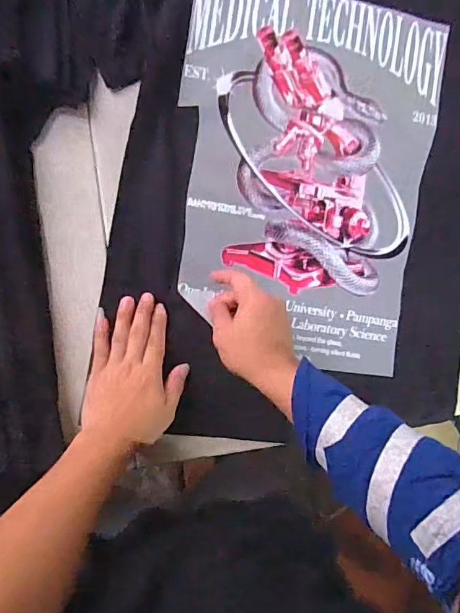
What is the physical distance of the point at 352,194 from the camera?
1.971ft

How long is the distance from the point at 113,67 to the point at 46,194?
0.18 metres

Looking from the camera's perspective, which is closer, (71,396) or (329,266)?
(71,396)

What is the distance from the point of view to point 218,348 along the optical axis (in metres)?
0.48

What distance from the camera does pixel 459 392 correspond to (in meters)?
0.58

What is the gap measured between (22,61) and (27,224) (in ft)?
0.57

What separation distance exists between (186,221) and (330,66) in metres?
0.28

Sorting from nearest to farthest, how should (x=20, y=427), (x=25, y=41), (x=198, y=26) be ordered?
(x=20, y=427), (x=25, y=41), (x=198, y=26)

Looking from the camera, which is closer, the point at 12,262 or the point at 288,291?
the point at 12,262

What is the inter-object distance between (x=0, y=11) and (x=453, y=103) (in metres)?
0.55

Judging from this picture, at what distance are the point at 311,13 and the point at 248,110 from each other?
0.15m

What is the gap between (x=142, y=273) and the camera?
1.811 ft

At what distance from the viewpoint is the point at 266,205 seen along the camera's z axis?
1.912ft

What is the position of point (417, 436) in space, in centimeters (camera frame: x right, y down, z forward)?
(14.8, 10.2, 35.2)

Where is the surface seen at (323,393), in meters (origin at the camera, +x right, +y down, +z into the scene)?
(0.083, 0.078, 0.401)

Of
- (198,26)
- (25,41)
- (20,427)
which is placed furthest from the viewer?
(198,26)

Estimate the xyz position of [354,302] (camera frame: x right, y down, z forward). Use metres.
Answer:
(0.158, -0.004, 0.582)

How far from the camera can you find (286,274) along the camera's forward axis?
1.886 feet

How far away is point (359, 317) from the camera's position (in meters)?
0.58

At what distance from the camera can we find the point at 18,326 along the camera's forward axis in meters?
0.50

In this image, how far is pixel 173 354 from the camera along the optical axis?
1.795ft

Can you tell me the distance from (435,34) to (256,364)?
1.694 ft

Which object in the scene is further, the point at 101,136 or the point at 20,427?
the point at 101,136
